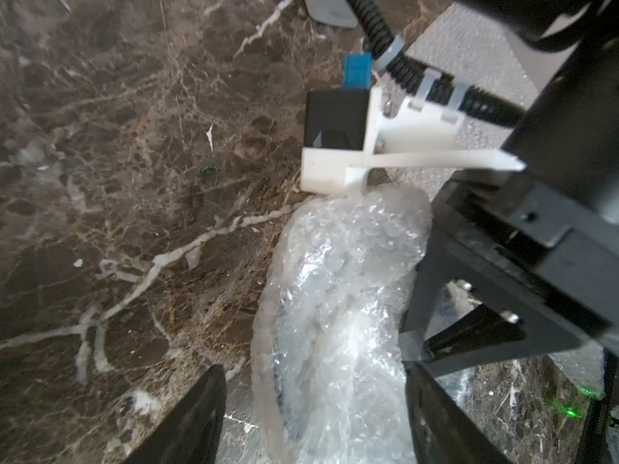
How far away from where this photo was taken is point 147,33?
0.177 m

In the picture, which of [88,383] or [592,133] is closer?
[592,133]

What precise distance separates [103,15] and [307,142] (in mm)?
166

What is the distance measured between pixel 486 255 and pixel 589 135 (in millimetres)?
48

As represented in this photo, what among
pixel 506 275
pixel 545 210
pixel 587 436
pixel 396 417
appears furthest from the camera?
pixel 587 436

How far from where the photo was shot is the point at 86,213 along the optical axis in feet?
0.478

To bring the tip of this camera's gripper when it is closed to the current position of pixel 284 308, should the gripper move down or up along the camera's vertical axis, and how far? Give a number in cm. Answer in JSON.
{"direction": "up", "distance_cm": 1.9}

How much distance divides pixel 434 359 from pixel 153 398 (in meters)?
0.150

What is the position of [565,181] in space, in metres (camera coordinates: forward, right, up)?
(0.085, 0.086, 0.016)

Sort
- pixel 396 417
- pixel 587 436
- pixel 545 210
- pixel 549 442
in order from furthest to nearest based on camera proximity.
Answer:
pixel 587 436 → pixel 549 442 → pixel 396 417 → pixel 545 210

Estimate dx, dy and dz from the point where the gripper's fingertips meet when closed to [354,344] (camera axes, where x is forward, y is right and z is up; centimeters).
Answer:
(3.4, 2.0, -0.2)

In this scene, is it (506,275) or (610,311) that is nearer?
(610,311)

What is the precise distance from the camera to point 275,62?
0.212m

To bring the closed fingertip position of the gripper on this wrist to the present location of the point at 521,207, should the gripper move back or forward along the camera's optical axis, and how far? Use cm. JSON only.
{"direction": "back", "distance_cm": 2.3}

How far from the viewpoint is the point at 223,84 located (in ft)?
0.627

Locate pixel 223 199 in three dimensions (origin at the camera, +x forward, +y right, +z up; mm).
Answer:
(175, -57, 20)

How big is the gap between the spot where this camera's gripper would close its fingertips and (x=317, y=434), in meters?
0.034

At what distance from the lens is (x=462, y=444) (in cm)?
6.1

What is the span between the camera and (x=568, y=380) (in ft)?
0.910

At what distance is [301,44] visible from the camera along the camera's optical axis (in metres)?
0.226

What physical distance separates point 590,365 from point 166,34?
50.8 cm

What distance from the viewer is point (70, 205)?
0.144 metres

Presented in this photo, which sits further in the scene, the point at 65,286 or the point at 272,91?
the point at 272,91

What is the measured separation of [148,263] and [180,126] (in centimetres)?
8.6

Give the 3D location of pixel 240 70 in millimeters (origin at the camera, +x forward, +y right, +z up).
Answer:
(199, -52, 115)

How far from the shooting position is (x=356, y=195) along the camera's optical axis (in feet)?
0.383

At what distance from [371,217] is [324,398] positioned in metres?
0.080
